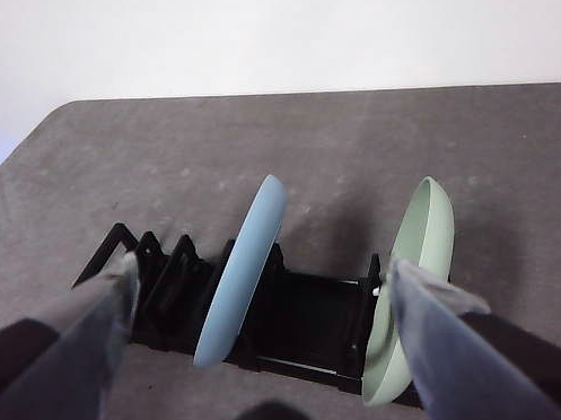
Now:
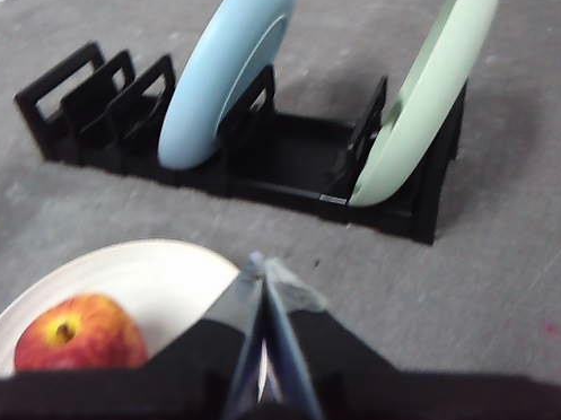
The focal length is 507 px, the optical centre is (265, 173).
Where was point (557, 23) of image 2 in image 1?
[531, 128]
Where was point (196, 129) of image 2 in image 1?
[223, 348]
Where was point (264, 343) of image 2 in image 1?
on the gripper
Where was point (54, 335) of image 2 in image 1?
out of view
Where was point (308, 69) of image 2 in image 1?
[310, 205]
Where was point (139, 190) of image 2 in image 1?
[181, 366]
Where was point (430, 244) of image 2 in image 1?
hidden
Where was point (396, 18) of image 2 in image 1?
[383, 132]
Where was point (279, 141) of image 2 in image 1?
[294, 299]
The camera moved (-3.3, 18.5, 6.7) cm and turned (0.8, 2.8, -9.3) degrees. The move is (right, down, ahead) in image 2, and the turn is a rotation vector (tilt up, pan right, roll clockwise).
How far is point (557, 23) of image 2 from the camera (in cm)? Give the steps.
Match in image 1: (531, 128)
Lens distortion: small
With the camera's turn undone = (531, 128) rotated by (-0.8, -2.8, 9.3) degrees = (503, 177)
Disparity in y = 177 - 23 = 154 px
Pixels from centre = 177 - 173 = 4 px
Depth = (focal length * move down - pixels from centre * move ahead) / disparity = (507 * 18.5 - 4 * 6.7) / 154 = (9379.5 - 26.8) / 154 = 9352.7 / 154 = 60.7 cm
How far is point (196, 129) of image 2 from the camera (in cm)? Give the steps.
Match in image 1: (223, 348)
Lens distortion: small
With the camera's turn undone = (223, 348) rotated by (-0.8, -2.8, 9.3) degrees = (169, 346)
Disparity in y = 346 - 129 = 217 px
Pixels from centre = 346 - 173 = 173 px
Depth = (focal length * move down - pixels from centre * move ahead) / disparity = (507 * 18.5 - 173 * 6.7) / 217 = (9379.5 - 1159.1) / 217 = 8220.4 / 217 = 37.9 cm
